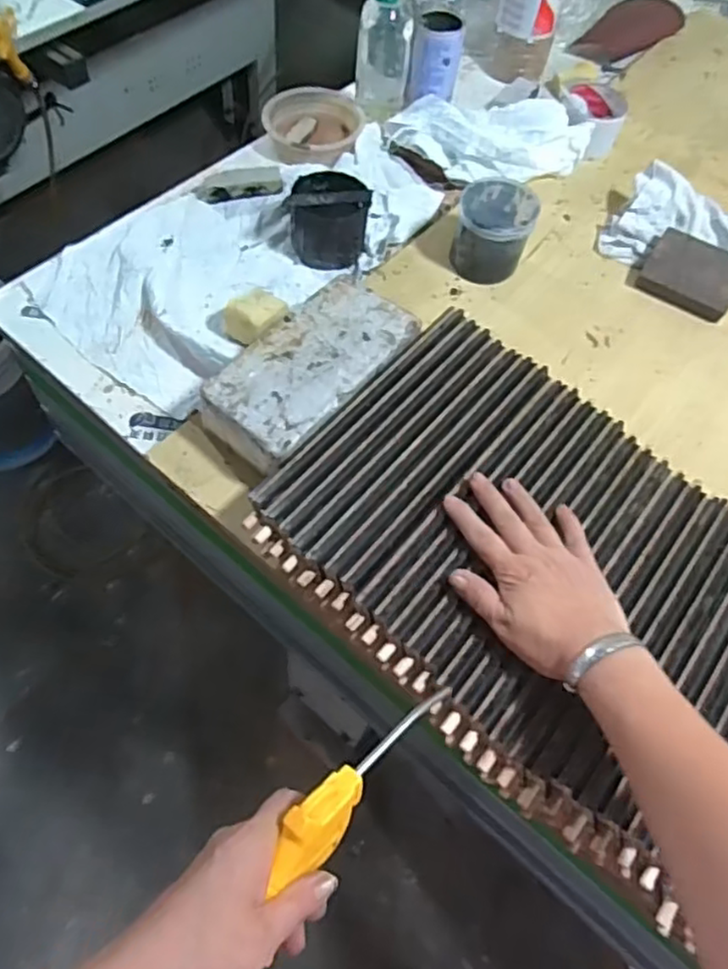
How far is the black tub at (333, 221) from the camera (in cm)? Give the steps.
Endpoints: (328, 170), (328, 271)
True size ≈ 11.4 cm
Size in pixels = 271 − 170 = 101 px
Focal length ≈ 680 px
Distance from the camera = focal length × true size / size in pixels = 680 × 11.4 / 101 = 76.8 cm
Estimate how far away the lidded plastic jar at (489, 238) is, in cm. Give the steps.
Endpoints: (492, 179), (492, 285)
True size ≈ 11.9 cm
Size in pixels = 285 − 179 = 106 px
Distance from the camera = focal length × true size / size in pixels = 680 × 11.9 / 106 = 76.3 cm
